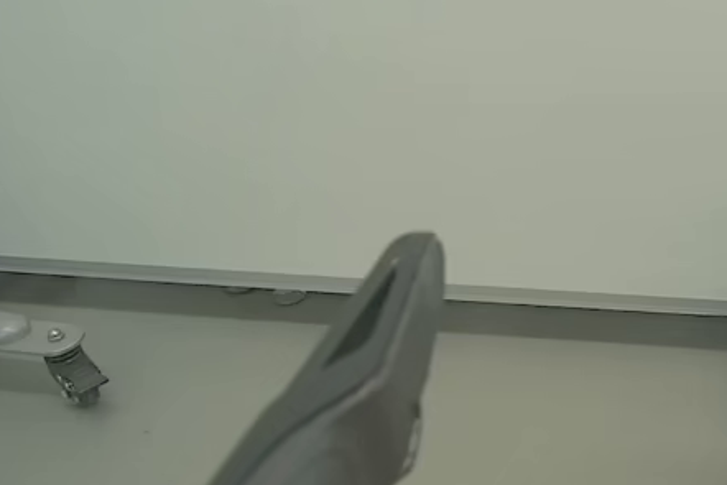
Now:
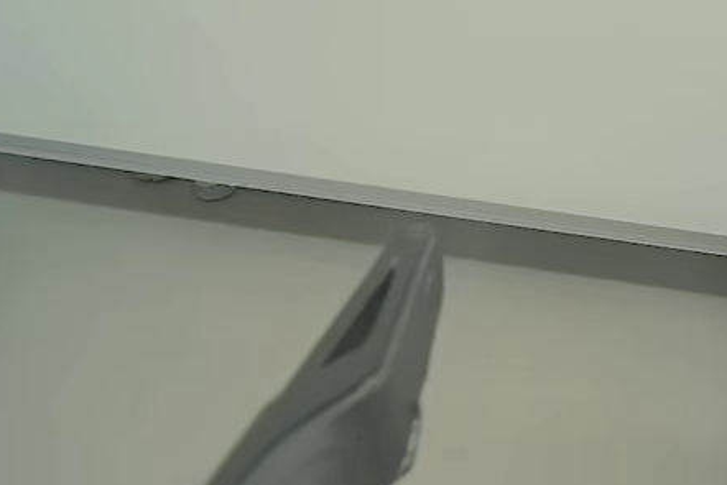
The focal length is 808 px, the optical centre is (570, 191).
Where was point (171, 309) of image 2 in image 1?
[273, 394]
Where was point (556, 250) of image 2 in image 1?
[572, 323]
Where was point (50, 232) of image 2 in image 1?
[163, 341]
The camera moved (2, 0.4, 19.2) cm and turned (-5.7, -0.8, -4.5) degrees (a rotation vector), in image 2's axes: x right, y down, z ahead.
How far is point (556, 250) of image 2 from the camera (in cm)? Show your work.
Match in image 1: (572, 323)
Lens distortion: small
With the camera's turn undone = (572, 323) rotated by (5.7, 0.8, 4.5) degrees = (576, 242)
Shift in x = 576 - 556 = 20 px
Pixels from centre = 576 - 570 = 6 px
Depth = (focal length * move right - pixels from centre * move ahead) / shift = (808 * 2 - 6 * 19.2) / 20 = (1616 - 115.2) / 20 = 1500.8 / 20 = 75.0 cm
